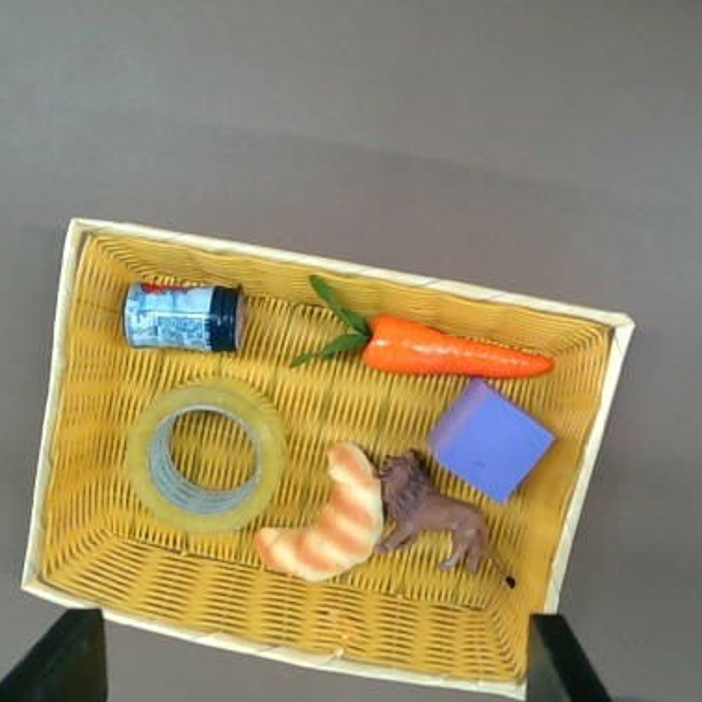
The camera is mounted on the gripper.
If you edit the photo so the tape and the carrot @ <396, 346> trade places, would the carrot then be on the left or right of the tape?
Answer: left
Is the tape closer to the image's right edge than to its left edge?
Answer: no
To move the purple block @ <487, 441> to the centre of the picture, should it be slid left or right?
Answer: left
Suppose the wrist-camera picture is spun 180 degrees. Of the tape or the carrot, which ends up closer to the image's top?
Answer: the tape
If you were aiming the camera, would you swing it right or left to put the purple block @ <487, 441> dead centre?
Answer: right
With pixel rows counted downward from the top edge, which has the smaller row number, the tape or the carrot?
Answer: the carrot
